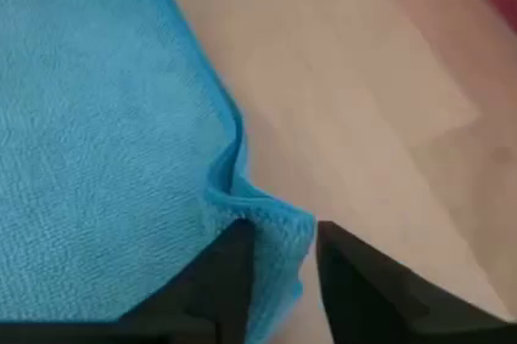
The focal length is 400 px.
- Quick one: is the towel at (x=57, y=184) leftward of the tool tip?
- yes
- Estimate the camera's range to the towel. I need it in cm.
- approximately 13.9 cm
- If I want the jaws centered on the towel vertically in the wrist view, how far up or down do I go? I need it in cm.
- up 0.3 cm
